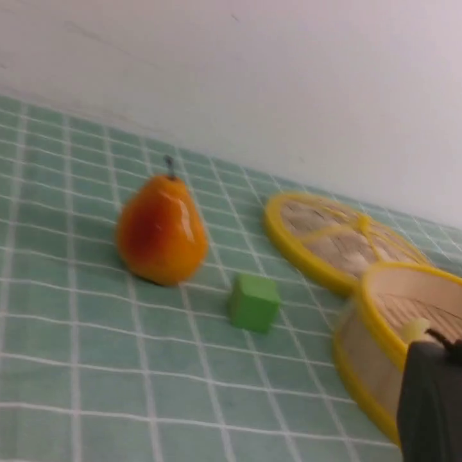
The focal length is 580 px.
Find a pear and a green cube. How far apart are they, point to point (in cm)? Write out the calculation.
Pear: pixel (160, 228), depth ≈ 46.1 cm
Green cube: pixel (254, 299), depth ≈ 47.4 cm
Gap across the image ≈ 9.5 cm
Depth gap = 47.4 - 46.1 = 1.3 cm
Distance = √(gap across the image² + depth gap²) = √(9.5² + 1.3²) = 9.6 cm
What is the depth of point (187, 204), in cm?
47.4
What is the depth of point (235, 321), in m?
0.48
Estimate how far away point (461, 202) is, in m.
0.93
